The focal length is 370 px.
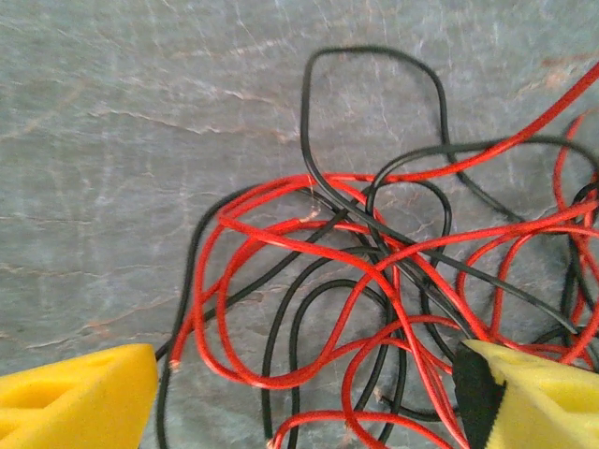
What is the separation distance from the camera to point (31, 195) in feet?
0.532

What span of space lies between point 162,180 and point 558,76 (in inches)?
8.87

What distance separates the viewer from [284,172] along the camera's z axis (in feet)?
0.583

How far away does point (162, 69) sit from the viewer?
18.2 centimetres

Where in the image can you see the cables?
(374, 270)

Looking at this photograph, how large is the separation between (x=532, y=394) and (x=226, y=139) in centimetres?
15.4

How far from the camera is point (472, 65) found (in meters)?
0.204

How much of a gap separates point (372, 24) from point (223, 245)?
0.146 meters

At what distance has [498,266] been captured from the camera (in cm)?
17.9

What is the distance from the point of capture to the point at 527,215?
0.614ft

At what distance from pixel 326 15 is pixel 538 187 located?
146mm

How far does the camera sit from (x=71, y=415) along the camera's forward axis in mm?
65

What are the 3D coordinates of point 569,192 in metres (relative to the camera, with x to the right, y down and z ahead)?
(0.145, -0.018, 0.193)

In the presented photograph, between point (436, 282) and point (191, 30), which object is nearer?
point (436, 282)

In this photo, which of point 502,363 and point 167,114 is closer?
point 502,363

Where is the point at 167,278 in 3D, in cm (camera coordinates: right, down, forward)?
(-5.6, 2.3, 16.1)

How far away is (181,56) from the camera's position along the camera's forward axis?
0.607ft
